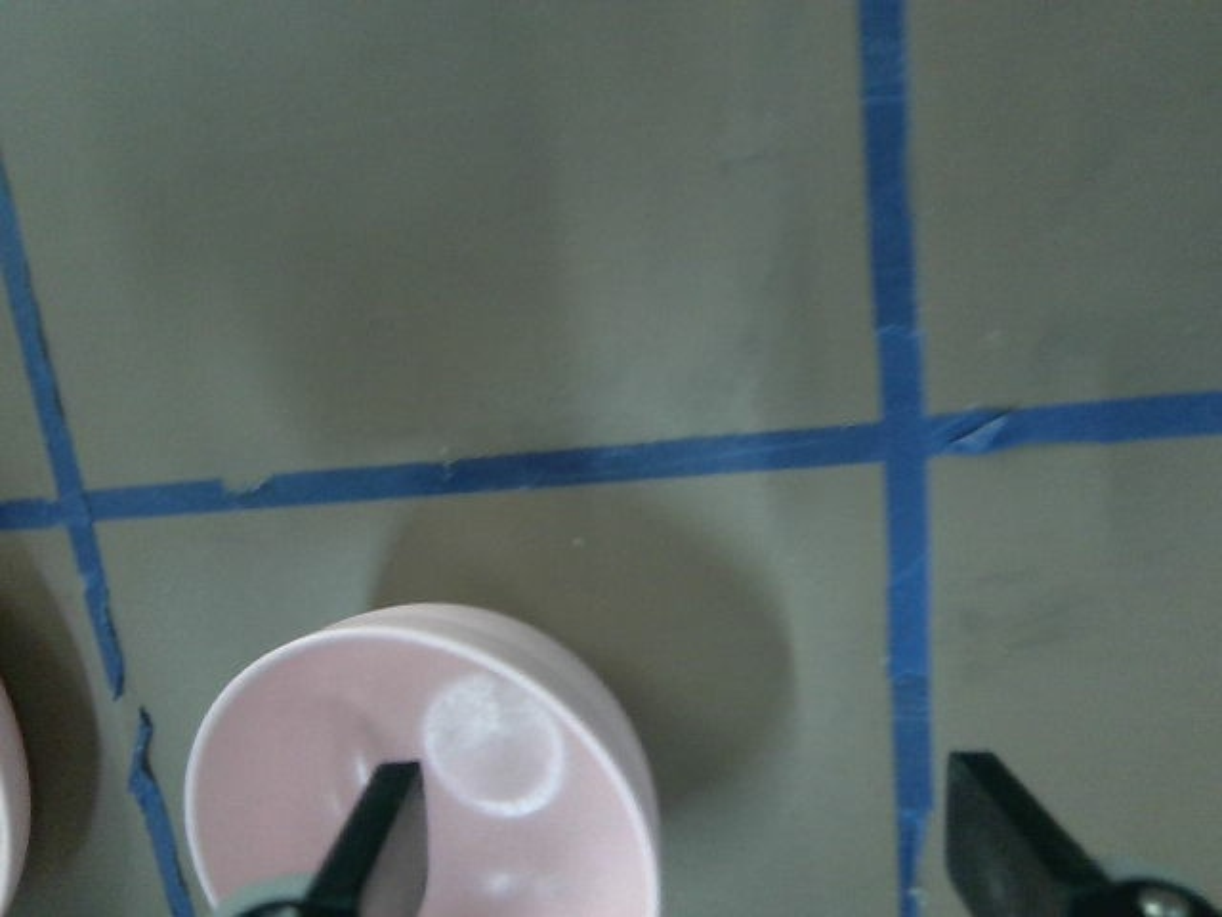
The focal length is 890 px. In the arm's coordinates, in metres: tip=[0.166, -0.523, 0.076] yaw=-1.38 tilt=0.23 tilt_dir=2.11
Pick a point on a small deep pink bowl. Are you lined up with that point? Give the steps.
Small deep pink bowl: pixel (541, 801)
Going straight down, the gripper lands at: (723, 629)
Error right in the image ≈ -0.053 m
Error up in the image ≈ -0.056 m
Image right, in the arm's axes = (cos(yaw), sin(yaw)) = (cos(-1.38), sin(-1.38)) = (0.190, -0.982)
Image up, in the arm's axes = (-sin(yaw), cos(yaw)) = (0.982, 0.190)
Move = error right × image right + error up × image up = -0.053 × (0.190, -0.982) + (-0.056) × (0.982, 0.190) = (-0.065, 0.041) m
Target = tip + move = (0.166, -0.523) + (-0.065, 0.041) = (0.101, -0.482) m
Length of the move = √((-0.065)² + 0.041²) = 0.077 m
Lined up (within 0.02 m)? 0.077 ≥ 0.02, so no
